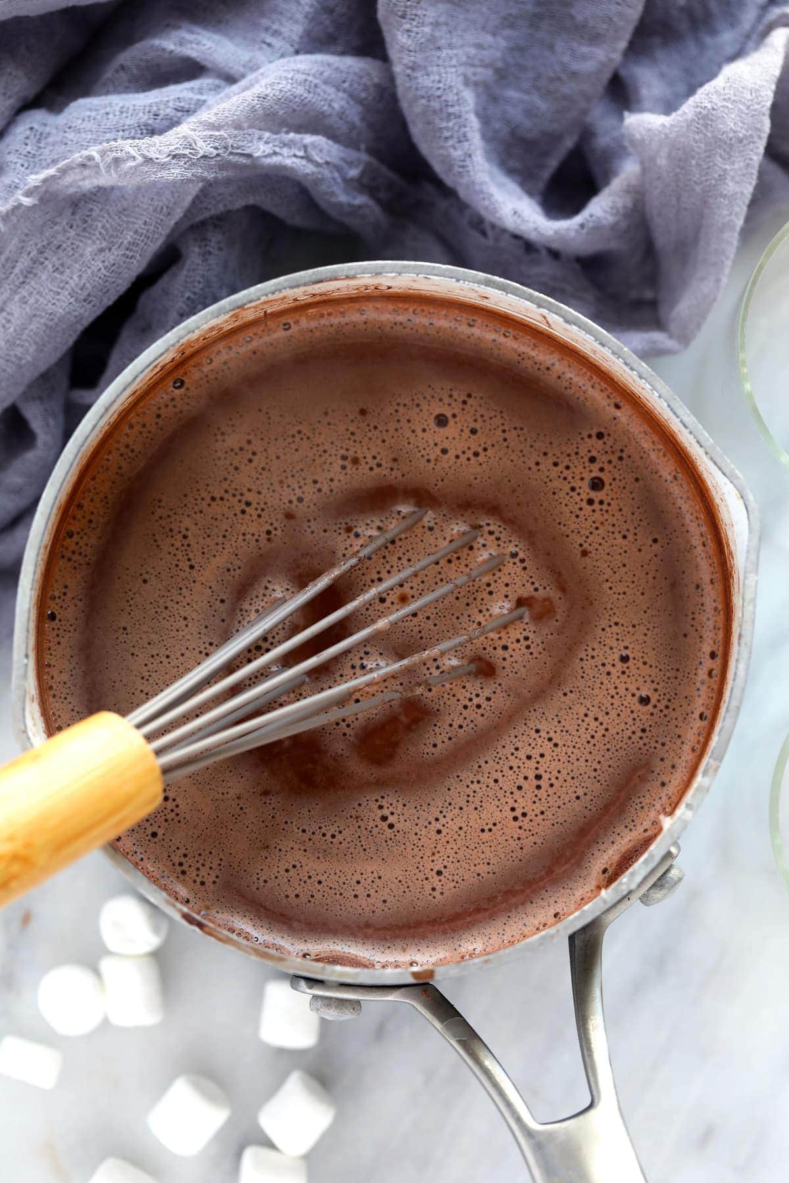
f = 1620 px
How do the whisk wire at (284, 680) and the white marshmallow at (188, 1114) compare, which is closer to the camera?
the whisk wire
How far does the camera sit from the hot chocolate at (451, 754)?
~34.4cm
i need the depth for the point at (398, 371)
~34.4cm
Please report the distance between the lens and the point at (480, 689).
~34.5cm
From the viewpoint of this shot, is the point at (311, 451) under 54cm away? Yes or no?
yes
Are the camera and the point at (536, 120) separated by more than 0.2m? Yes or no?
yes
